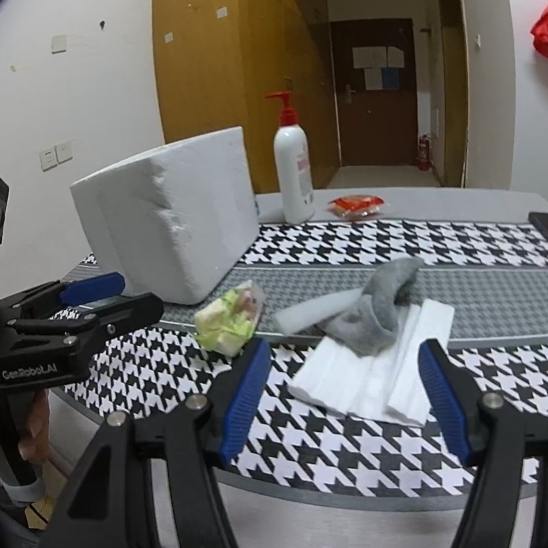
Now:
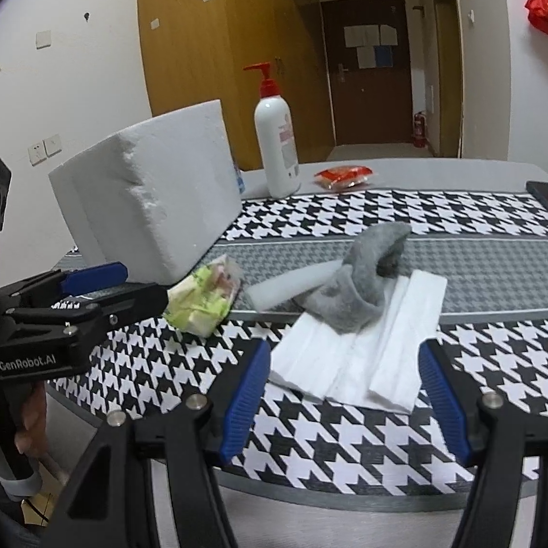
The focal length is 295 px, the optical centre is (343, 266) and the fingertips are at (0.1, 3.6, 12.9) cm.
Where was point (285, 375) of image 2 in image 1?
[311, 393]
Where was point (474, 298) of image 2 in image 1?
[479, 326]
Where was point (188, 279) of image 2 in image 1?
[217, 302]
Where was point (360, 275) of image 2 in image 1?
[380, 305]
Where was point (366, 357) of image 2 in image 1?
[383, 377]
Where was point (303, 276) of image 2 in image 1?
[326, 303]
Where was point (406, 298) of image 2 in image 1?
[418, 325]
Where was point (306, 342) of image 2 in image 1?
[329, 364]
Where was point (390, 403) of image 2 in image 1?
[406, 417]
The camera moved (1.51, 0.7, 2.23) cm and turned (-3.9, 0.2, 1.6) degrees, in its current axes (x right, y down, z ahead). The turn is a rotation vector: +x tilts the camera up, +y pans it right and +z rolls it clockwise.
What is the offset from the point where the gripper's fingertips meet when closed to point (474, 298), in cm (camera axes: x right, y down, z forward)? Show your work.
Match in image 1: (479, 326)
Lens distortion: too large to triangulate
Depth by eye ≈ 21.3 cm
Right of the camera ≈ 10.2 cm
Down from the camera ≈ 2.5 cm
Offset = (right, down, depth) - fingertips = (10.2, 2.5, 21.3) - (0.1, 3.6, 12.9) = (10.1, -1.1, 8.4) cm
If I closed now, would that point be between the fingertips? no
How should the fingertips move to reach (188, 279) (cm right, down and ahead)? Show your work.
Match in image 1: (217, 302)
Lens distortion: too large to triangulate
Depth by eye ≈ 20.2 cm
Right of the camera ≈ -11.8 cm
Down from the camera ≈ 1.0 cm
Offset = (right, down, depth) - fingertips = (-11.8, 1.0, 20.2) - (0.1, 3.6, 12.9) = (-11.9, -2.6, 7.3) cm
If I closed now, would that point be between the fingertips? no
